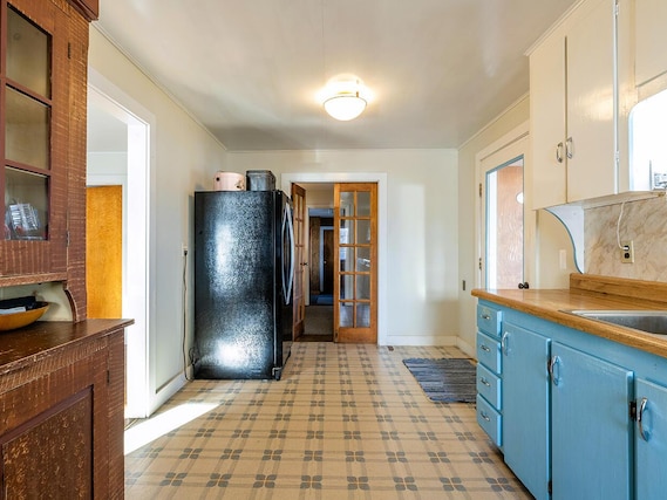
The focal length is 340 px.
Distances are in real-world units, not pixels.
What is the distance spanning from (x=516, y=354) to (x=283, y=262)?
1.96 m

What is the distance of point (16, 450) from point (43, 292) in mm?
623

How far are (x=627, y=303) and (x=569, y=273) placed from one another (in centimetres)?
65

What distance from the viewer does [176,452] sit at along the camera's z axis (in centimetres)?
195

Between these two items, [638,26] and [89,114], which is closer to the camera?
[638,26]

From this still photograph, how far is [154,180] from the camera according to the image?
7.74ft

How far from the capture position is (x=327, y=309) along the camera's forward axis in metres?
6.82

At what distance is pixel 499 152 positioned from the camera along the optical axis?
314 cm

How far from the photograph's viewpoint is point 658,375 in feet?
3.16

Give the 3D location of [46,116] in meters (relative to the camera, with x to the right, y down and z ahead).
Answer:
(-0.95, -0.44, 1.08)

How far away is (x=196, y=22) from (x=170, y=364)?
237 centimetres

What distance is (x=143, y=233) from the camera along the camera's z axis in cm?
228

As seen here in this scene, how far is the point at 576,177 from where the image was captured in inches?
67.7

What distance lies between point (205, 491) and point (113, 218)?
3295 millimetres

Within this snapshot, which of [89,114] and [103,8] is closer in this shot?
[103,8]

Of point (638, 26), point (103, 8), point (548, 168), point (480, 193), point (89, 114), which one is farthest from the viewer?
point (480, 193)

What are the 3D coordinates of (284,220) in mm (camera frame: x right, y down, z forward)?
(-461, -271, 3115)

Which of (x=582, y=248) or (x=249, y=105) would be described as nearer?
(x=582, y=248)

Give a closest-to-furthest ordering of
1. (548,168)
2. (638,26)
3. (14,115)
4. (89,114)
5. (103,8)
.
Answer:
(14,115) < (638,26) < (103,8) < (548,168) < (89,114)

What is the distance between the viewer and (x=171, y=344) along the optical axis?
8.80 ft

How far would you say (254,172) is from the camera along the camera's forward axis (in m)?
3.19

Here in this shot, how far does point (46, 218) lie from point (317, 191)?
572cm

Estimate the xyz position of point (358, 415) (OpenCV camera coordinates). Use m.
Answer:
(0.17, 1.18, 2.43)
